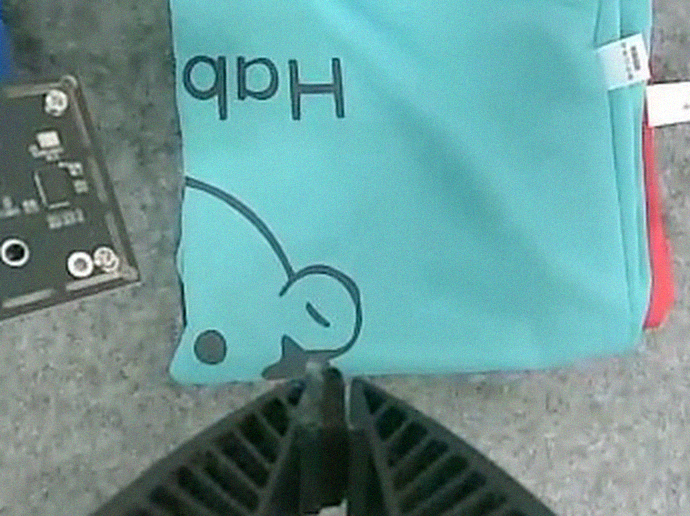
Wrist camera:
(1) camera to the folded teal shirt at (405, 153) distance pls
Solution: 27.4 cm
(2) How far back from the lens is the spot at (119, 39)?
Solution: 29.3 cm
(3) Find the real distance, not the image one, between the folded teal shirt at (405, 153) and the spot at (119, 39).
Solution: 10.0 cm
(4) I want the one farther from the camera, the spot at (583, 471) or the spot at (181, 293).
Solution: The spot at (583, 471)
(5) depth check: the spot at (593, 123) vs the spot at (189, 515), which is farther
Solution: The spot at (593, 123)
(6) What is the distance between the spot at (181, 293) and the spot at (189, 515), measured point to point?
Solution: 17.5 cm
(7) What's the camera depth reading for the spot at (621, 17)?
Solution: 27.4 cm
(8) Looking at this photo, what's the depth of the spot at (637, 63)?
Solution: 26.7 cm
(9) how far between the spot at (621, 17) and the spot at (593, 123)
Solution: 3.5 cm
